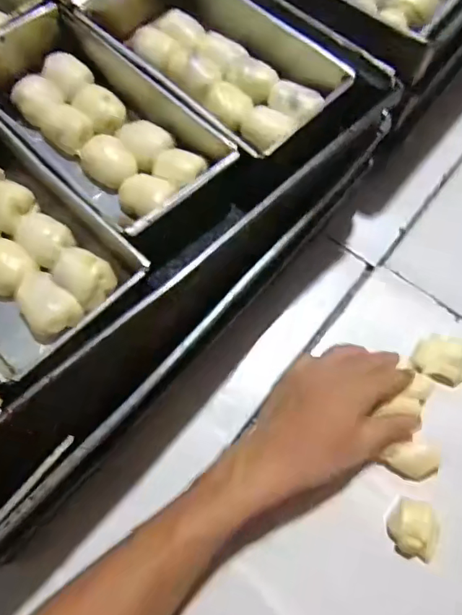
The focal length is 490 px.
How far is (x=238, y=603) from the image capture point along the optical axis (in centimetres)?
41.0

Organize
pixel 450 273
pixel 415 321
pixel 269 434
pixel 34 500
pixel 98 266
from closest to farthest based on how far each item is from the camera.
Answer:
pixel 34 500 < pixel 98 266 < pixel 269 434 < pixel 415 321 < pixel 450 273

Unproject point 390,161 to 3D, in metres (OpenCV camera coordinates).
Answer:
(0.164, -0.151, 0.509)

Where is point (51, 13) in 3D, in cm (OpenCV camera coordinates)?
(-14.1, -23.1, 38.5)

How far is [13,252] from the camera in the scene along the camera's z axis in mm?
318

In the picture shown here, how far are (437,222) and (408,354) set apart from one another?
351 mm

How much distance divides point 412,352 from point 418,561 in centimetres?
16.6

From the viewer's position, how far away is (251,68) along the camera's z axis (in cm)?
39.3

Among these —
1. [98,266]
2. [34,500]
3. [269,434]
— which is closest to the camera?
[34,500]

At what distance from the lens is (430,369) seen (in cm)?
42.5

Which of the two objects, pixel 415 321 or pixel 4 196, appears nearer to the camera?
pixel 4 196

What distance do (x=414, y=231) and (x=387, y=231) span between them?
26.4cm

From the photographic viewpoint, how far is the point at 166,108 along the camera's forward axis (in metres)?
0.360

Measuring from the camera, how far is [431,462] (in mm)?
394

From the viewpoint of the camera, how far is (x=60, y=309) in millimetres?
311

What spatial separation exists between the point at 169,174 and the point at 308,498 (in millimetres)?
257

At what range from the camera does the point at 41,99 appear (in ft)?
1.245

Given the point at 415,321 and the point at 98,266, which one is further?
the point at 415,321

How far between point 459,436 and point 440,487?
4.4 cm

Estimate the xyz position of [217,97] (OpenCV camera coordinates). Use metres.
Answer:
(-0.011, -0.164, 0.382)

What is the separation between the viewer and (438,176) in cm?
50.4

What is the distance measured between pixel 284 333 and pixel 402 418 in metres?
0.127

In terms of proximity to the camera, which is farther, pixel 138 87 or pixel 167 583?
pixel 138 87
